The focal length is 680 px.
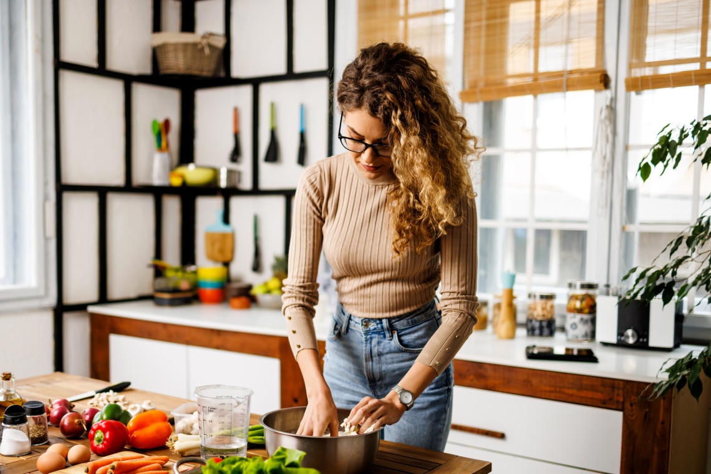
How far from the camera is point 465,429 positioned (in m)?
2.40

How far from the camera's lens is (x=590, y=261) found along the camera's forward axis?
2855mm

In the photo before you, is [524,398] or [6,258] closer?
[524,398]

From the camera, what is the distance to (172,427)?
5.24 ft

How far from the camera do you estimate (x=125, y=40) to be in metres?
3.62

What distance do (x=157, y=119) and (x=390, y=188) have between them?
98.0 inches

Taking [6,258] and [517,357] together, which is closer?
[517,357]

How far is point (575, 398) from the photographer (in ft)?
7.25

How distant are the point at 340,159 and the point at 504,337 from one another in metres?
1.27

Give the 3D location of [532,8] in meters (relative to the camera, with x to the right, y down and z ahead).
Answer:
(0.76, -0.98, 2.92)

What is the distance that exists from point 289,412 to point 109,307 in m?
2.25

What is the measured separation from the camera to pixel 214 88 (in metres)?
3.87

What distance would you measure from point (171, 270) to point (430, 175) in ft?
7.89

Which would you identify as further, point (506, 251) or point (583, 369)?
point (506, 251)

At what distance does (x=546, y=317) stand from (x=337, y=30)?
1745mm

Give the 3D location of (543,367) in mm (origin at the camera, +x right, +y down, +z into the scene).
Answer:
(624, 431, 2250)

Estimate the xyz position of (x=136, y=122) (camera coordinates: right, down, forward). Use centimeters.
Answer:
(-119, -62, 370)

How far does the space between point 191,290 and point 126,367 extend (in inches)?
20.6

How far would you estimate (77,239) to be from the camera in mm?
3420

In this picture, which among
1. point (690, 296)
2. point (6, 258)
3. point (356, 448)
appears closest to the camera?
point (356, 448)

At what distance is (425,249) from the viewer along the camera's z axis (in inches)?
66.6

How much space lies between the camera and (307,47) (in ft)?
11.6

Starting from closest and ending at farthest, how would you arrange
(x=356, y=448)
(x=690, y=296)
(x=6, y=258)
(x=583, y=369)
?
(x=356, y=448)
(x=583, y=369)
(x=690, y=296)
(x=6, y=258)
